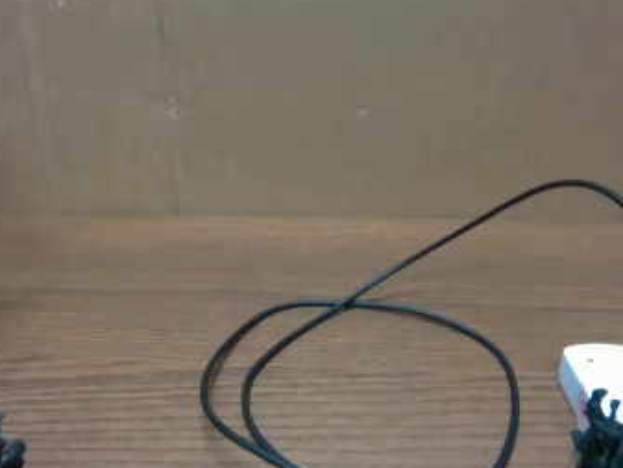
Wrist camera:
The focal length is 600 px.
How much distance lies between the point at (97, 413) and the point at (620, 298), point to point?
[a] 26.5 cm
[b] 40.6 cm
[b]
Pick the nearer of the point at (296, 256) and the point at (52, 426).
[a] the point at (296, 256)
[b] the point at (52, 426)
[b]
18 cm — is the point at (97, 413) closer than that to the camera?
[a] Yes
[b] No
[b]
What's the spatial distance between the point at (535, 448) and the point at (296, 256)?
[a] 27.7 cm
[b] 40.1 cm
[a]
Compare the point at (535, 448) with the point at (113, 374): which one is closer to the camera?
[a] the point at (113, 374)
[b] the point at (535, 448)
[b]
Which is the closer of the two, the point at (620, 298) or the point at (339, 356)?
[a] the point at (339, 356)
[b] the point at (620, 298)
[a]
